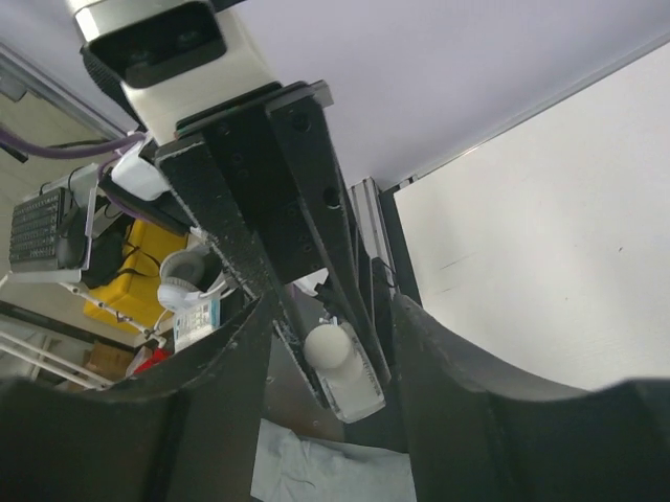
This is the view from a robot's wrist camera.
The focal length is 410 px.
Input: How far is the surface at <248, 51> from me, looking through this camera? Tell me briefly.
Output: Somewhere near 16.2 centimeters.
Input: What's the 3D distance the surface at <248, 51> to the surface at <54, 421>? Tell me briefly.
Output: About 16.1 centimeters apart.
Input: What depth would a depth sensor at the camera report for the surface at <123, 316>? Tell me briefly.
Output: The depth is 229.6 centimeters.
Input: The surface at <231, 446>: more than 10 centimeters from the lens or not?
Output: No
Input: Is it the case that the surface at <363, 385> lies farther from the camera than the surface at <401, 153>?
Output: No
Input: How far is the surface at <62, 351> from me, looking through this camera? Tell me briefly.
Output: It's 232.8 centimeters away.
